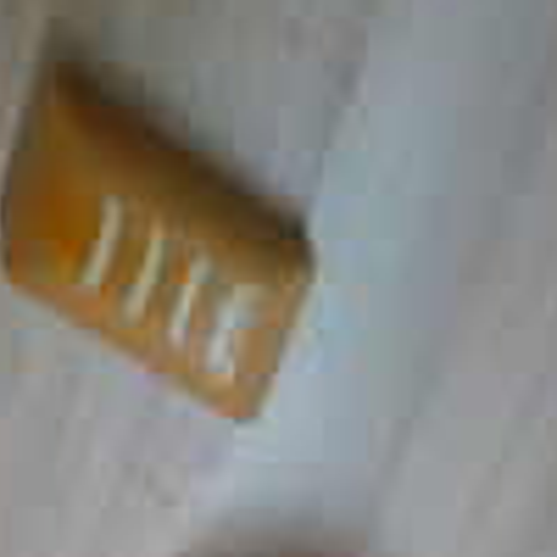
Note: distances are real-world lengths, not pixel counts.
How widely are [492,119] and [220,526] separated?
15.1 centimetres

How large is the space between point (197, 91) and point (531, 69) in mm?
113

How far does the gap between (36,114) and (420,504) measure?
0.585 feet

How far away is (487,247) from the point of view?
251 millimetres

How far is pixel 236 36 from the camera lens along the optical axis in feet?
0.73

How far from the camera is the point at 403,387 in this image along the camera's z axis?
260 millimetres

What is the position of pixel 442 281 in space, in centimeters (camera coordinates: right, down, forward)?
(6.0, 0.1, 25.2)

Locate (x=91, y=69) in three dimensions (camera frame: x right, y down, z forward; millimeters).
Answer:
(-59, -50, 221)

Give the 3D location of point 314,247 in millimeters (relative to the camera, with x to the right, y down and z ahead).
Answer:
(13, -8, 244)

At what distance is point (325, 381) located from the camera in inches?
10.10

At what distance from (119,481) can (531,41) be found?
0.18 m

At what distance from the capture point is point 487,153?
24.2 cm

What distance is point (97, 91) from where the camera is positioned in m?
0.22

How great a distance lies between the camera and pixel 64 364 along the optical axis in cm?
24.0

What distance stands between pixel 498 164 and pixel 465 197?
1.4 cm

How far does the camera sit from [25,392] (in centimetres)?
24.1

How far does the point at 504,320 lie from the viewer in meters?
0.26

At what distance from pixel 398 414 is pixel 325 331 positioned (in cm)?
3.9
